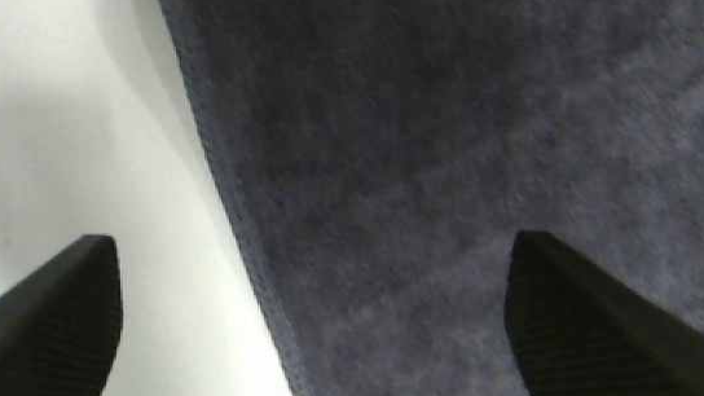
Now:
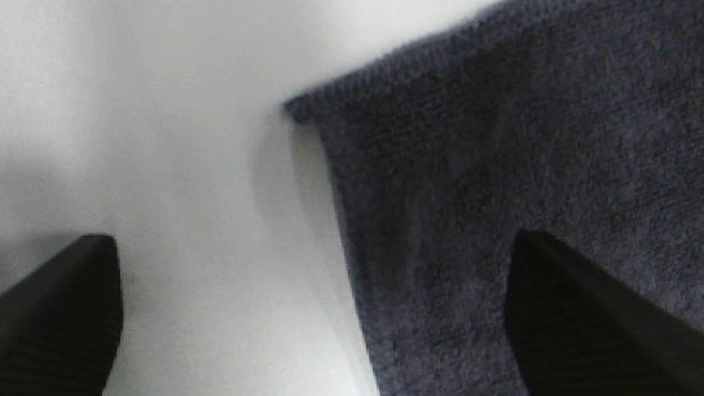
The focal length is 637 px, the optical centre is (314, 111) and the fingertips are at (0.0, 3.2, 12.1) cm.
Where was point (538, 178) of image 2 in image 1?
[360, 31]
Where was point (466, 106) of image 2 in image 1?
out of view
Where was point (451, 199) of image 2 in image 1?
[279, 46]
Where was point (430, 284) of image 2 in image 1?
[267, 121]
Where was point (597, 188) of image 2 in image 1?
[413, 41]
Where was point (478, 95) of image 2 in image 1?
out of view
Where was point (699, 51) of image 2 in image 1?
out of view
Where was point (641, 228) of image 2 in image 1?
[456, 78]
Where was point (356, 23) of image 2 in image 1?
out of view
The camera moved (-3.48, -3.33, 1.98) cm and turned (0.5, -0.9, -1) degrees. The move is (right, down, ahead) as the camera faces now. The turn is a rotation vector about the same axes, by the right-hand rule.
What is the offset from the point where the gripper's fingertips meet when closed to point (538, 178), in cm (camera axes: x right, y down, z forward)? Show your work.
Match in image 1: (360, 31)
Lens distortion: small
Corrected for the turn = (360, 31) rotated by (-0.5, 0.9, 1) degrees = (371, 37)
Parallax in x = 371 - 538 = -167 px
Pixels from centre = 371 - 314 = 57 px
Depth = (focal length * move right - pixels from centre * move ahead) / parallax = (637 * (-3.48) - 57 * 1.98) / (-167) = (-2216.76 - 112.86) / (-167) = -2329.62 / (-167) = 13.9 cm
Right of the camera = (x - centre x) * depth / focal length = (538 - 314) * 13.9 / 637 = 4.9 cm
Down from the camera = (y - centre y) * depth / focal length = (178 - 111) * 13.9 / 637 = 1.5 cm
From the fingertips = (right, down, depth) - fingertips = (4.9, 1.5, 13.9) - (0.0, 3.2, 12.1) = (4.9, -1.7, 1.8) cm
Would the fingertips close on that exact spot? no
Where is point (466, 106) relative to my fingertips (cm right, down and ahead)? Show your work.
Match in image 1: out of view, so can't triangulate
Estimated depth: about 13.2 cm
Right of the camera = (x - centre x) * depth / focal length = (466 - 314) * 13.2 / 637 = 3.1 cm
Down from the camera = (y - centre y) * depth / focal length = (106 - 111) * 13.2 / 637 = -0.1 cm
From the fingertips = (right, down, depth) - fingertips = (3.1, -0.1, 13.2) - (0.0, 3.2, 12.1) = (3.1, -3.3, 1.1) cm
Would the fingertips close on that exact spot? no
